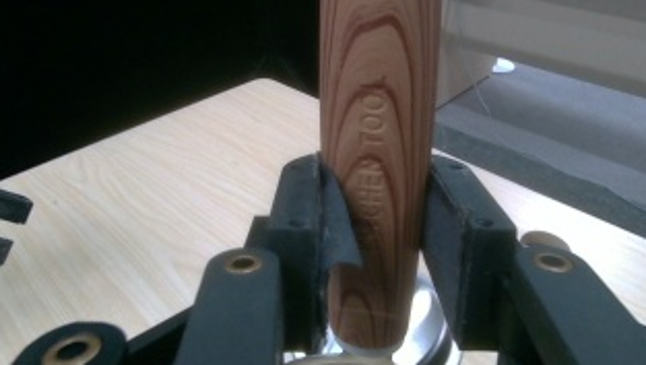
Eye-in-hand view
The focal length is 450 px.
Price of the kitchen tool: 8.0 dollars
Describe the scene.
A black gripper holds a brown wood-grain handle upright between its two jaws. Below it is a shiny metal object on a light wood-look table. The background is dark on the left, with a grey surface on the right.
What's the depth to pixel [502, 9]?
1.438 m.
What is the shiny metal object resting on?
The shiny metal object is on the light wood-look table.
Depth-wise, how much farther is the wooden handle at [380, 130] than pixel [240, 279]?
0.023 m.
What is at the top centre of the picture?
A brown wood-grain handle
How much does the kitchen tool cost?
8.0 dollars
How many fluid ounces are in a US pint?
16 fluid ounces
What is the distance between pixel [502, 9] and pixel [401, 267], measured point to point?
1.568 m.
